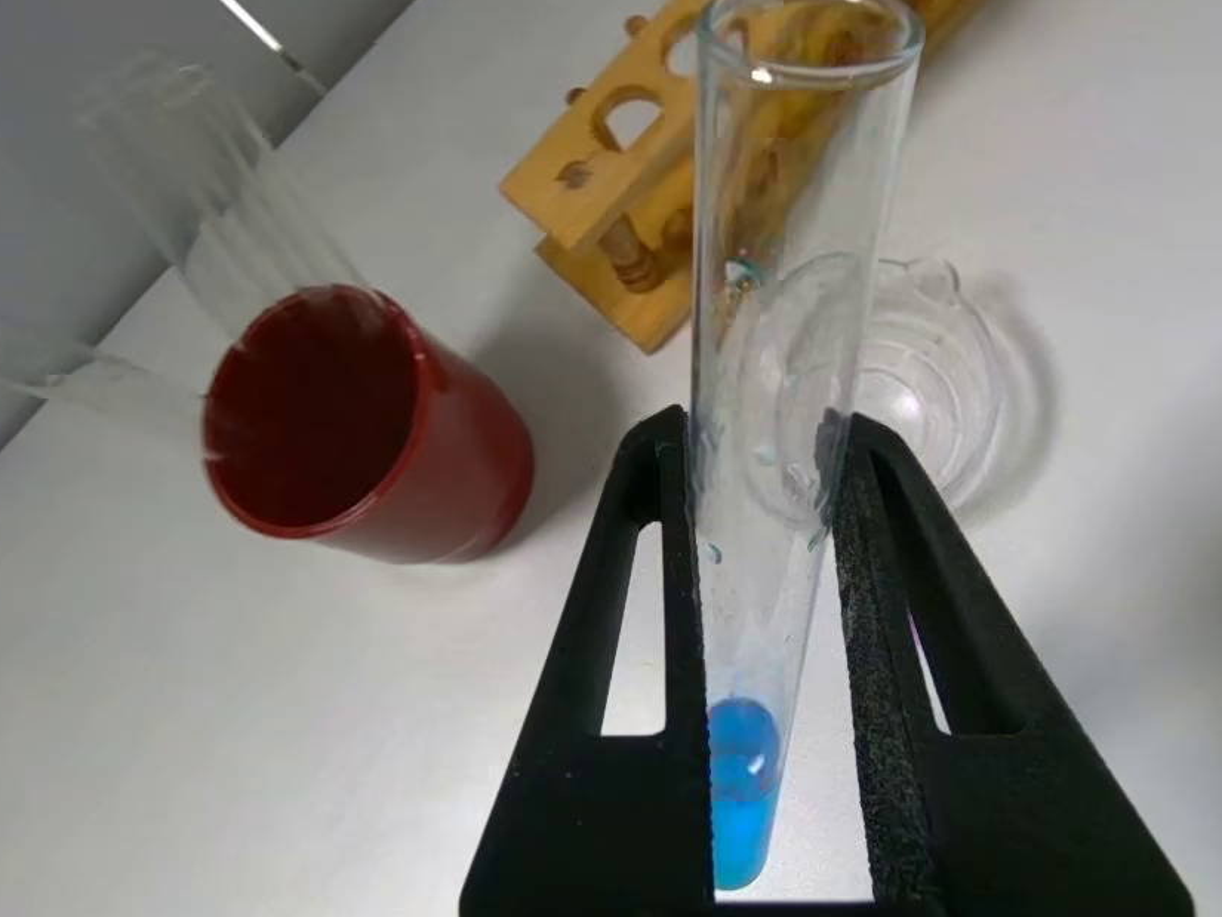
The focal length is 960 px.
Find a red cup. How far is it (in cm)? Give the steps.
Pixel: (363, 434)
Opposite edges: (208, 388), (532, 460)
Apparent size = √((532 − 208)² + (460 − 388)²) = 332 px
Actual size ≈ 11.1 cm
Distance = focal length × actual size / apparent size = 960 × 11.1 / 332 = 32.1 cm
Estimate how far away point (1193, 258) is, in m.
0.314
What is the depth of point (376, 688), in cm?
36.7
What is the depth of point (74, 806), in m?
0.396
